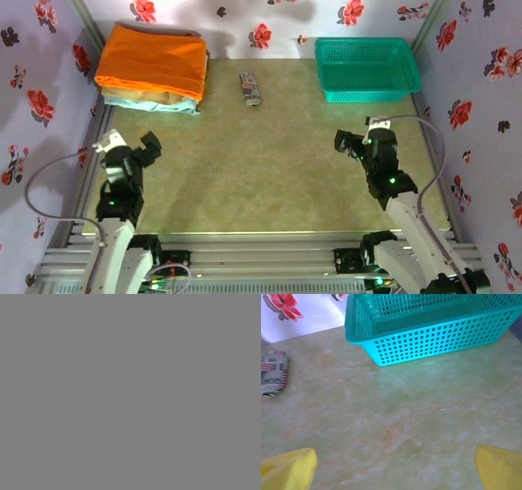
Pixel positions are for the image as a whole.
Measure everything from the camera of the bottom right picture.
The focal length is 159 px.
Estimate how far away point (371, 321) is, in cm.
45.7
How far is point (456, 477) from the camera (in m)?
0.224
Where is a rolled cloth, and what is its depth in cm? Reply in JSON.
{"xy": [273, 373], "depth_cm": 38.9}
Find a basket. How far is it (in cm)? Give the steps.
Location: (432, 330)
Endpoints: (345, 330), (506, 330)
Size in the image = 506 - 345 = 161 px
Actual size ~ 31.8 cm
Depth = focal length * actual size / size in the image = 159 * 31.8 / 161 = 31.4 cm
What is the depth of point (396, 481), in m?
0.235
